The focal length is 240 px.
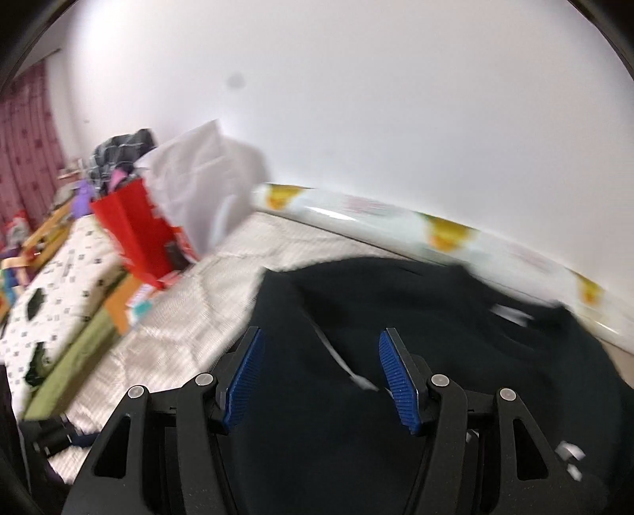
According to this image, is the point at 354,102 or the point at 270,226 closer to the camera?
the point at 354,102

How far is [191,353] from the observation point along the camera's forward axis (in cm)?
21.7

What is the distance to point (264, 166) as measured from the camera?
38.9cm

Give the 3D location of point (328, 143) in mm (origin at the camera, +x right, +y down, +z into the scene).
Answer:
(9, -176, 307)

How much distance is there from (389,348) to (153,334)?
0.273 m

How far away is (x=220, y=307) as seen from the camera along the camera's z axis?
260 millimetres

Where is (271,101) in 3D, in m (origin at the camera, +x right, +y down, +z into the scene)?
(-0.077, -0.256, 0.301)

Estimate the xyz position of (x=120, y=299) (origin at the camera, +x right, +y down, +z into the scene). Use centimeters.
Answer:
(-59.3, 8.7, 53.1)

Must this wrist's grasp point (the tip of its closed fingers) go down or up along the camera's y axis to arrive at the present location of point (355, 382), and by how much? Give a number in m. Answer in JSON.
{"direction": "down", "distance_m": 0.054}

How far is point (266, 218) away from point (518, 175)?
366 millimetres

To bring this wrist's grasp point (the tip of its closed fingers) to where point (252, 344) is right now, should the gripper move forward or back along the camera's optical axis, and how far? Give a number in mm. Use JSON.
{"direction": "back", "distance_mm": 33}

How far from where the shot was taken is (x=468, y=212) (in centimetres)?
26.1

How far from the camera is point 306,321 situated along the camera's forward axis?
209 mm

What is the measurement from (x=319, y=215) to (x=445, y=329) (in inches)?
8.46

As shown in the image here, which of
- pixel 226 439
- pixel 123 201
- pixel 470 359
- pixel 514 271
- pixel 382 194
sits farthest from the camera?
pixel 123 201

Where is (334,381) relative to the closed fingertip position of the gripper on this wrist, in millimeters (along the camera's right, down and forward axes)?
(8, 52, 50)

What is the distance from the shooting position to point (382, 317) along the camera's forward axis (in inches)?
8.82

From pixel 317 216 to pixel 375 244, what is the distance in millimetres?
89

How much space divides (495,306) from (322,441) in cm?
22.2

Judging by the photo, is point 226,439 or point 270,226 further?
point 270,226

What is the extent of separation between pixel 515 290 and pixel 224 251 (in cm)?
38.8

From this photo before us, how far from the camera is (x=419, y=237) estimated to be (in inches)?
10.66

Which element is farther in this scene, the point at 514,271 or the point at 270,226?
the point at 270,226

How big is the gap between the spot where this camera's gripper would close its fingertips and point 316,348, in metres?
0.073

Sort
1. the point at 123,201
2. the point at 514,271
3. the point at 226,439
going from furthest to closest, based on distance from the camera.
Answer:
the point at 123,201 > the point at 514,271 > the point at 226,439

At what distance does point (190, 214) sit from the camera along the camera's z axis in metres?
0.382

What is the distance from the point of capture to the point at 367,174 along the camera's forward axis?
308mm
